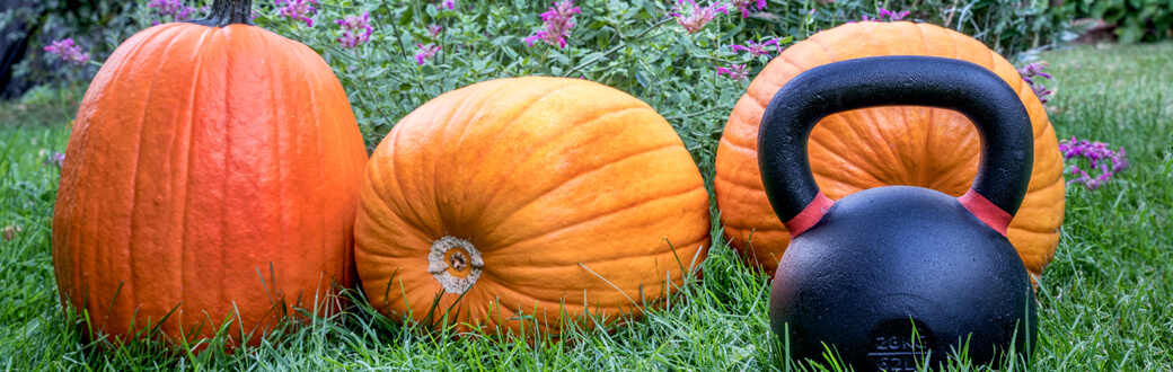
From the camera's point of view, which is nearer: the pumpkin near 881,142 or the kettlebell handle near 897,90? The kettlebell handle.
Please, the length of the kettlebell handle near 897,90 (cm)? 18.2 cm.
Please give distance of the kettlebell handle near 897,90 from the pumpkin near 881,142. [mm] 178 mm.
